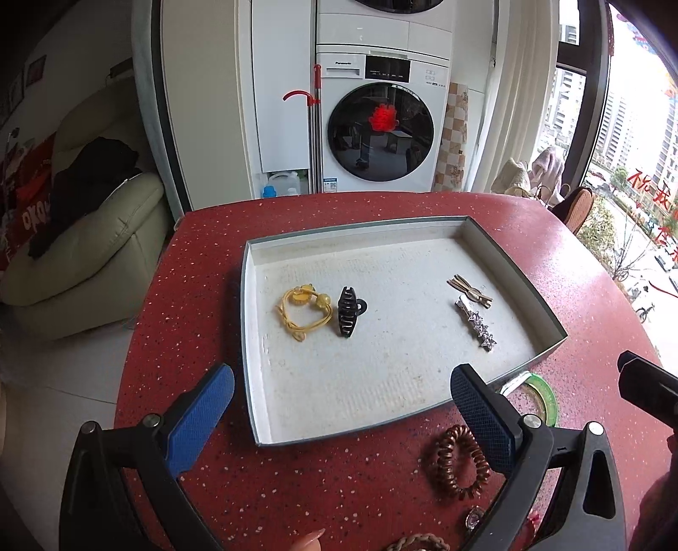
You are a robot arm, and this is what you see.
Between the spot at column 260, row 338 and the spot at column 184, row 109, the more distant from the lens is the spot at column 184, row 109.
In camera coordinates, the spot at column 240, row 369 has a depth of eight inches.
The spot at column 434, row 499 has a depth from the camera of five inches.
